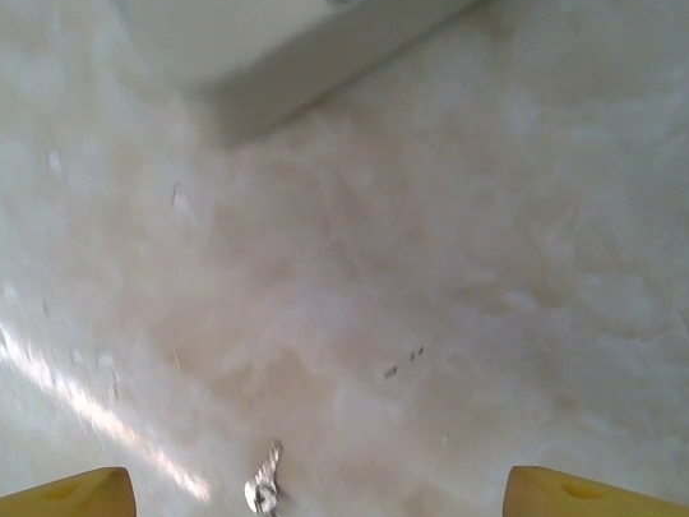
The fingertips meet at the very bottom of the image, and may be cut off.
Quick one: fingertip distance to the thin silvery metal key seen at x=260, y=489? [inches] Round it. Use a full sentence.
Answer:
Distance from the claw tips to the thin silvery metal key seen at x=260, y=489 is estimated at 5 in.
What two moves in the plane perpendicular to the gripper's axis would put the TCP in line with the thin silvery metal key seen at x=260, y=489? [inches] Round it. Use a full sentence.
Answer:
The in-plane displacement from the gripper axis to the thin silvery metal key seen at x=260, y=489 amounts to 1 in left and 4 in down.
